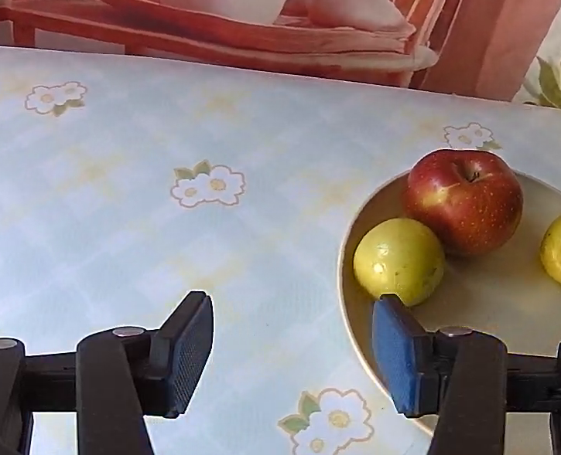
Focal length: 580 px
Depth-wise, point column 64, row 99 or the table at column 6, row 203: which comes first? The table at column 6, row 203
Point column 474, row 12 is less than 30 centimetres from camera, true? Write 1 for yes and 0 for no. 0
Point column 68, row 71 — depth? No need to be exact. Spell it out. Forty-one centimetres
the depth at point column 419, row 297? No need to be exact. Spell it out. Twenty-nine centimetres
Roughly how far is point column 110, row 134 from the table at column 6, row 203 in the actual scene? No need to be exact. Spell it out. Nine centimetres
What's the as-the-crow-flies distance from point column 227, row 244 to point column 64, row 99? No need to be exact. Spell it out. Seventeen centimetres
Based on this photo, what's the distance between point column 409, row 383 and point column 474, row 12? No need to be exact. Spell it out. Forty-nine centimetres
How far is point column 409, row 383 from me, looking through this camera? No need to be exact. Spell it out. Eleven centimetres
